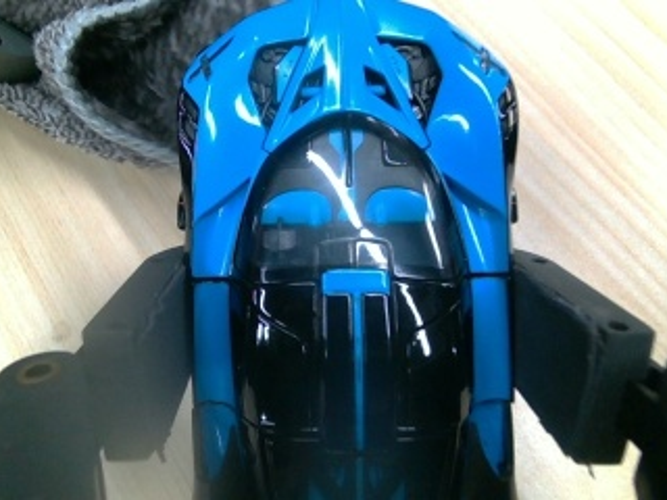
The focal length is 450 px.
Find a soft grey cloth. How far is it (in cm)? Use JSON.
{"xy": [115, 46], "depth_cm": 13.4}
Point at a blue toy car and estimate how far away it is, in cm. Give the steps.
Location: (349, 105)
Edges: (186, 250), (509, 250)
Size in pixels = 509 - 186 = 323 px
True size: about 5.6 cm
Depth = focal length * true size / size in pixels = 450 * 5.6 / 323 = 7.8 cm
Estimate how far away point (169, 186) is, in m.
0.146
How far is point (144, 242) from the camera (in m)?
0.141
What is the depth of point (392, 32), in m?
0.081
